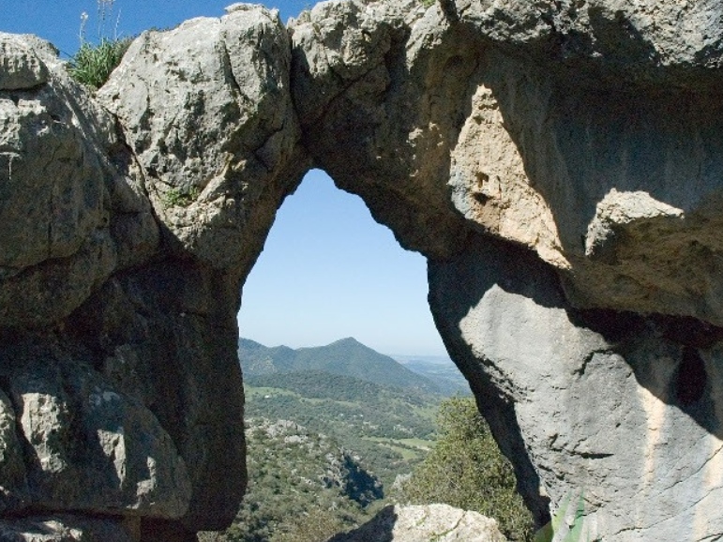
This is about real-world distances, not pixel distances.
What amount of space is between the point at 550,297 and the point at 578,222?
195 centimetres

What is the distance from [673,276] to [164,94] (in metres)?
7.08

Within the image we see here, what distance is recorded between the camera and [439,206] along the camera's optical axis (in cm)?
1107

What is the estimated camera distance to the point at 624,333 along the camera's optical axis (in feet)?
33.6

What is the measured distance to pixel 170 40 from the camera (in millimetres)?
9670

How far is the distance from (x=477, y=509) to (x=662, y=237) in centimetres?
1204

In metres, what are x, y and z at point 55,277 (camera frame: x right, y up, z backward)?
(-3.52, -0.07, -8.11)

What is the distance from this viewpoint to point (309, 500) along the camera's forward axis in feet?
132

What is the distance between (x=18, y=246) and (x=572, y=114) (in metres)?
6.68

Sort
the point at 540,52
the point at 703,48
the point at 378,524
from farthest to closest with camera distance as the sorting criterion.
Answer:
the point at 378,524
the point at 540,52
the point at 703,48

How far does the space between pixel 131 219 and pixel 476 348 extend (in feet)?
18.0

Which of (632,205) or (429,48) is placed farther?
(429,48)

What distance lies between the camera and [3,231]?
7.50m

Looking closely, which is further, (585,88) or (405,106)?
(405,106)

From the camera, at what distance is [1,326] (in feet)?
25.9

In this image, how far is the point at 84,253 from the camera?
8.34 meters

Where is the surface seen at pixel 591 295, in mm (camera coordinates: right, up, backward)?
(3252, -352, -9983)

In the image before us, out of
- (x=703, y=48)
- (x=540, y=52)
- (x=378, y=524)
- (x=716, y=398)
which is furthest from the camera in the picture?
(x=378, y=524)

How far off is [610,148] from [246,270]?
625 centimetres

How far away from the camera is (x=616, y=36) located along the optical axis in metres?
7.22

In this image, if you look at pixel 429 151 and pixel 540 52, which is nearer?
pixel 540 52

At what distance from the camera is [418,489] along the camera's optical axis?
20.3 m

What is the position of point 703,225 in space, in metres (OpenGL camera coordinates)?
(3.95, 0.52, -8.16)
